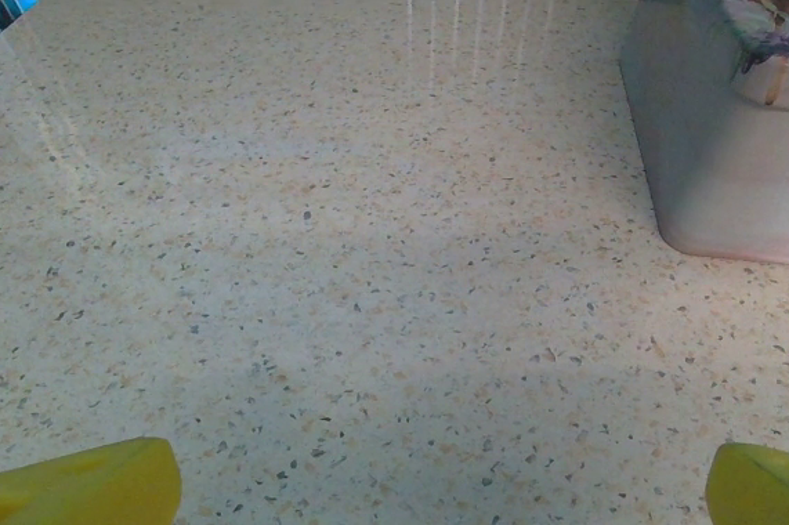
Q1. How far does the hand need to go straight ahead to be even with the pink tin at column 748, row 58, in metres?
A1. 0.118 m

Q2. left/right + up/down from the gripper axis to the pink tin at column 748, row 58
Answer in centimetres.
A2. 9.7 cm right / 5.6 cm up

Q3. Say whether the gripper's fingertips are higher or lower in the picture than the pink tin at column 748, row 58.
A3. lower

